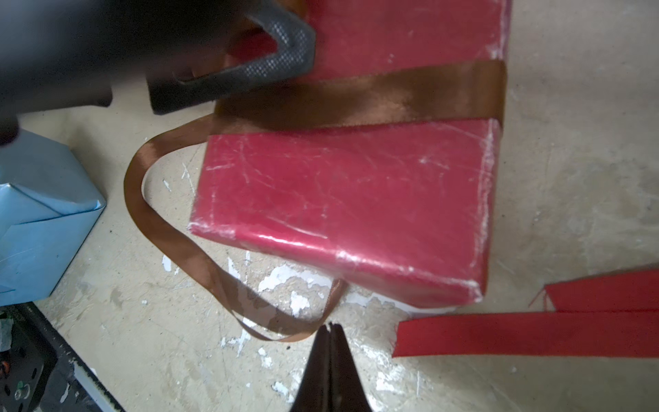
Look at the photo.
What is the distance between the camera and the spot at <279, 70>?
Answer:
0.099m
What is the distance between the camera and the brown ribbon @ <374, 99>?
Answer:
0.093m
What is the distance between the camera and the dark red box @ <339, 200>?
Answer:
0.090m
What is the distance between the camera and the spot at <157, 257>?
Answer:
0.224m
